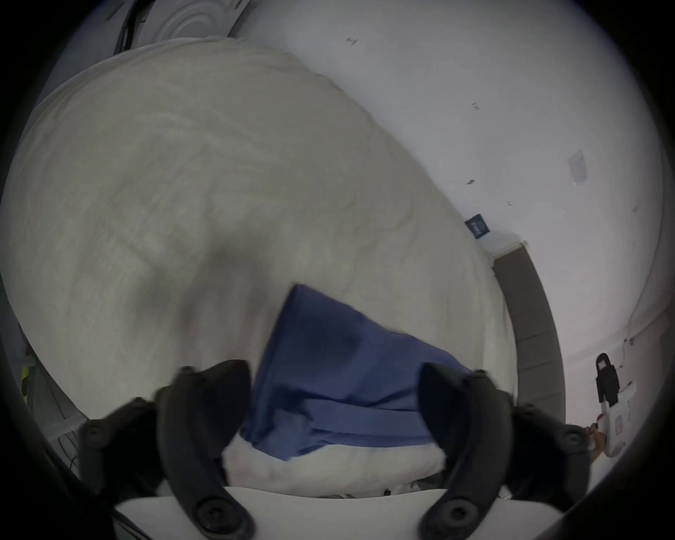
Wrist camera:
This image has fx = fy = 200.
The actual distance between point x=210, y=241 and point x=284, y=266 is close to 7.5cm.
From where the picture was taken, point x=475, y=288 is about 60.6cm away.
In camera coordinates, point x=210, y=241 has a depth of 15.3cm.
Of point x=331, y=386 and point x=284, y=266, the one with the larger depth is point x=284, y=266.
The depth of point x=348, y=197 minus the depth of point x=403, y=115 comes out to -46.3cm.
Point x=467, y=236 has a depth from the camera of 86.9cm.
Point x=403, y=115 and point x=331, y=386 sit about 112.9cm from each other.
